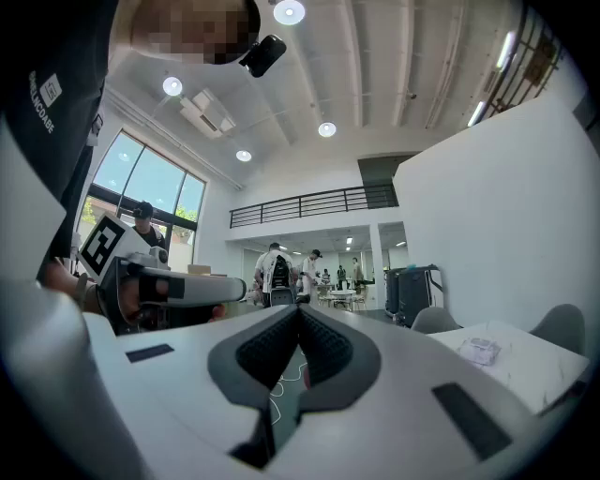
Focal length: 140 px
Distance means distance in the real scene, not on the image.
<question>How long would a straight line from pixel (258, 135) to pixel (400, 216) be?</question>
<answer>~17.9 feet</answer>
<question>How long would a straight line from pixel (412, 157) to pixel (342, 255) be?</question>
<answer>~13.7 feet</answer>
<question>How long would a straight line from pixel (410, 242) to pixel (401, 272) be?</question>
<answer>~4.7 feet</answer>
<question>Would you say pixel (401, 272) sits under 15 feet away from the camera?</question>
<answer>yes</answer>
